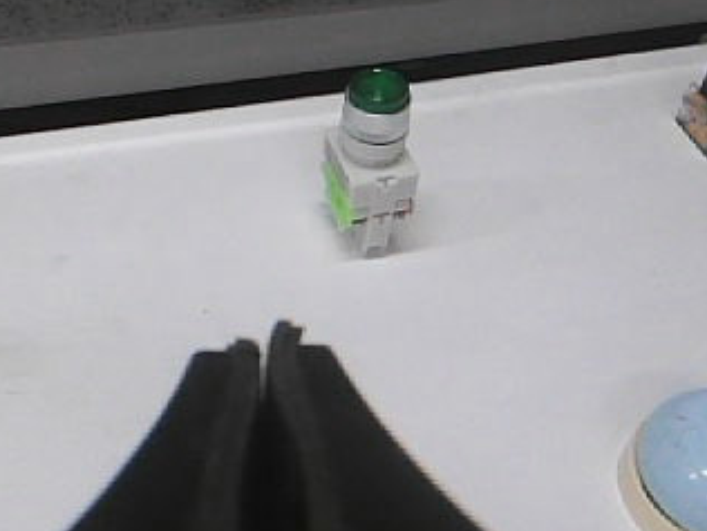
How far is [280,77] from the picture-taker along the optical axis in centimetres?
54.9

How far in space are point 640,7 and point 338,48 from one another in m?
0.176

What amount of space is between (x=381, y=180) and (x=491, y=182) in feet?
0.316

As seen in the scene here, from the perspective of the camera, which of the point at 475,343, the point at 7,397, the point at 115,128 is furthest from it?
the point at 115,128

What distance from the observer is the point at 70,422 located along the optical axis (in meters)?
0.400

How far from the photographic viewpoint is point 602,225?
1.678ft

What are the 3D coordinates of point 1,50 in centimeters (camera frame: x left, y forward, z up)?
(15.9, 48.0, 9.7)

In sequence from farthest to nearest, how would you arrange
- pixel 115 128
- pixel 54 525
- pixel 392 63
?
1. pixel 392 63
2. pixel 115 128
3. pixel 54 525

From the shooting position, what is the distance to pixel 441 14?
21.92 inches

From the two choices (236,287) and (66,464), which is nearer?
(66,464)

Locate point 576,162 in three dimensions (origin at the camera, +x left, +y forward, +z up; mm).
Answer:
(-107, 541, 50)

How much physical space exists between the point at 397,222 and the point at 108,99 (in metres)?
0.160

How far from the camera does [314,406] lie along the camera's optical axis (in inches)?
4.20

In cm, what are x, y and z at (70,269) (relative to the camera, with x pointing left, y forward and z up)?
(11.7, 44.9, -0.2)

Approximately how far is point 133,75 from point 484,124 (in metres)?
0.177

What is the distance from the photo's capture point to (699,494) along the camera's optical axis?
38.1 centimetres

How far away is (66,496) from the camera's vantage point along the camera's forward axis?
379 millimetres

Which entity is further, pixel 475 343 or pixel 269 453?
pixel 475 343

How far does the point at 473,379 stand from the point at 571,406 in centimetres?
3.8

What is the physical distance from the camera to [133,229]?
470mm

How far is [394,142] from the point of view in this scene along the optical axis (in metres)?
0.435

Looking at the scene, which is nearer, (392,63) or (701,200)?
(701,200)

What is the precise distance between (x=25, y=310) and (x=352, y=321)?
132 mm
